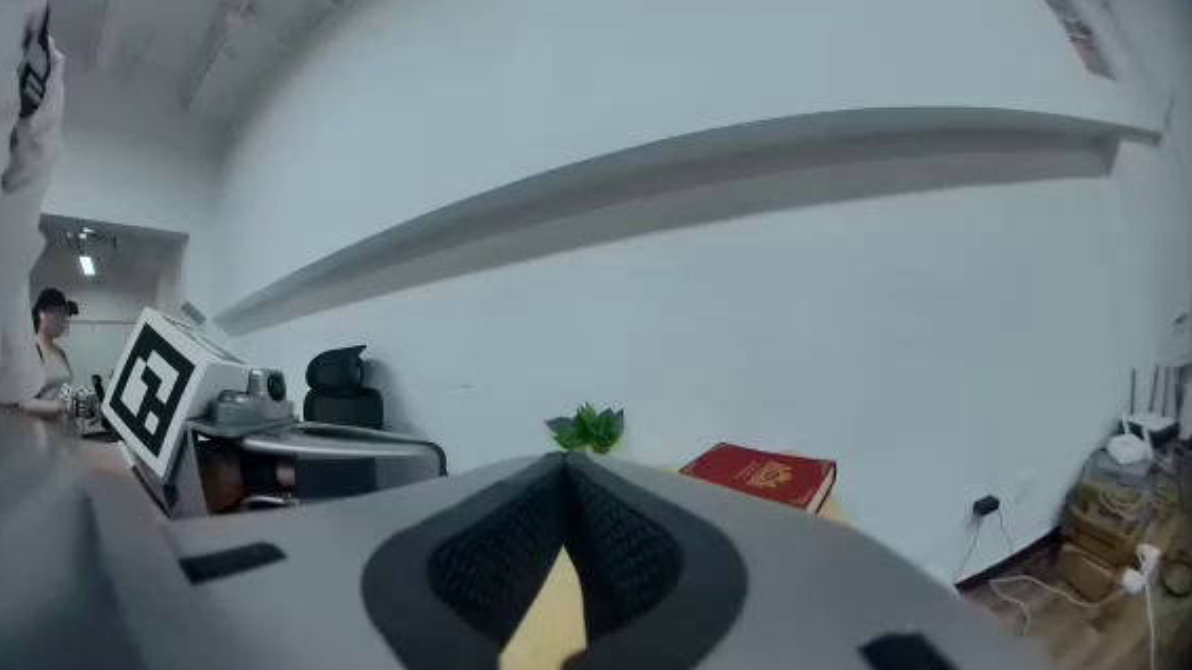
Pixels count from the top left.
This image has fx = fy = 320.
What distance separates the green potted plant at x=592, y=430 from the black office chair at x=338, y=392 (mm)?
~912 mm.
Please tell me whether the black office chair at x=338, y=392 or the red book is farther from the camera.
The black office chair.
